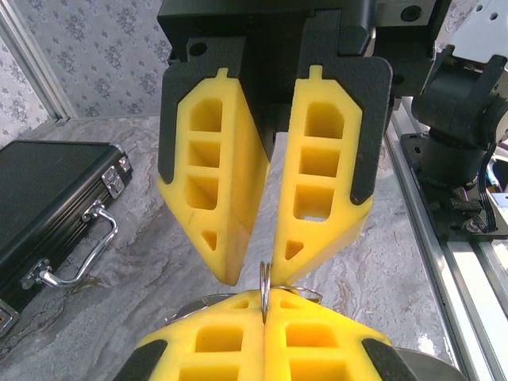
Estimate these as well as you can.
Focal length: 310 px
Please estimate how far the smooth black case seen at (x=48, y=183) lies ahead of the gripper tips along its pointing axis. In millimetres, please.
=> 276 mm ahead.
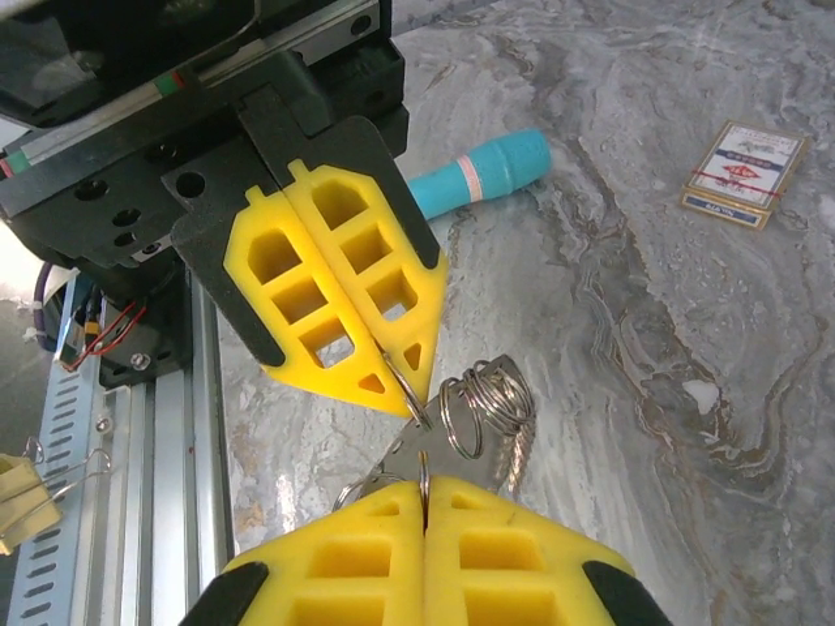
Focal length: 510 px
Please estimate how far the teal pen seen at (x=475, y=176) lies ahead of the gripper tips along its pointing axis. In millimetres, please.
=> 329 mm ahead.
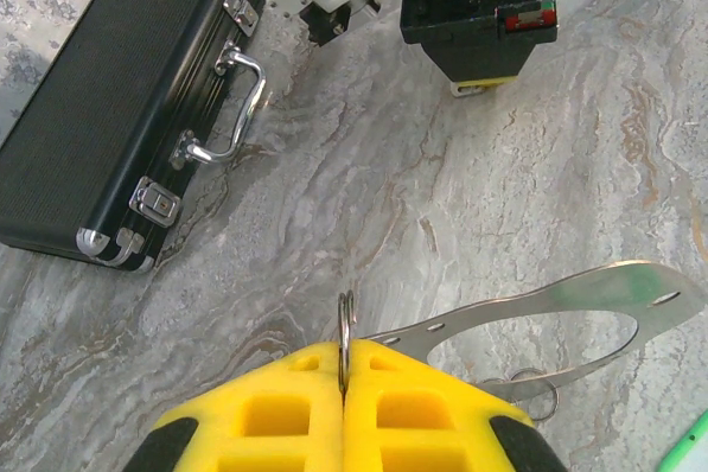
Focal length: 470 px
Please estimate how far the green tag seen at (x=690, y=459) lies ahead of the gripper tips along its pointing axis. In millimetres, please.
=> 53 mm ahead.
